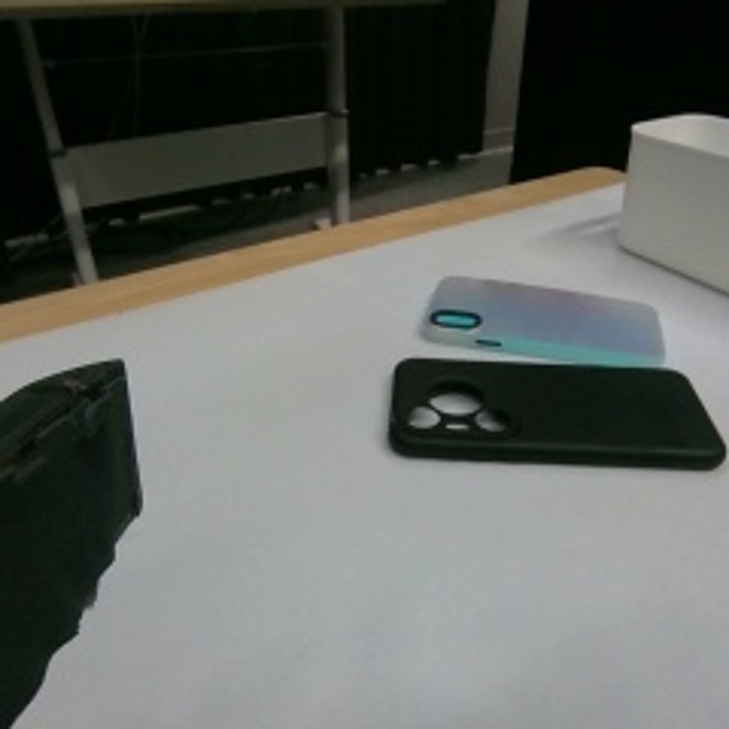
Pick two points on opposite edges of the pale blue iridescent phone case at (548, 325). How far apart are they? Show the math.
True size ≈ 14.8 cm
Endpoints: (426, 307), (663, 343)
Size in pixels = √((663 − 426)² + (343 − 307)²) = 240 px
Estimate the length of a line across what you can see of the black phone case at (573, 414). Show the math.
True size ≈ 16.0 cm
Endpoints: (393, 407), (709, 420)
Size in pixels = √((709 − 393)² + (420 − 407)²) = 316 px
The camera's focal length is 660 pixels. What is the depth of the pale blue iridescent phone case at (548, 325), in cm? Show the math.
Distance = focal length × true size ÷ size in pixels = 660 × 14.8 ÷ 240 = 40.7 cm
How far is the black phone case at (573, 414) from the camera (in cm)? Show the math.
Distance = focal length × true size ÷ size in pixels = 660 × 16.0 ÷ 316 = 33.4 cm
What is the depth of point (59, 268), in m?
1.90
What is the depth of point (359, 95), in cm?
241.5
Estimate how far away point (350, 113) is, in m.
2.43
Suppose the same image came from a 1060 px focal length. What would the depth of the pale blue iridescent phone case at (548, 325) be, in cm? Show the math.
Distance = focal length × true size ÷ size in pixels = 1060 × 14.8 ÷ 240 = 65.4 cm
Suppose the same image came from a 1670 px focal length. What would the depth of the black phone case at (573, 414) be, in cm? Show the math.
Distance = focal length × true size ÷ size in pixels = 1670 × 16.0 ÷ 316 = 84.6 cm
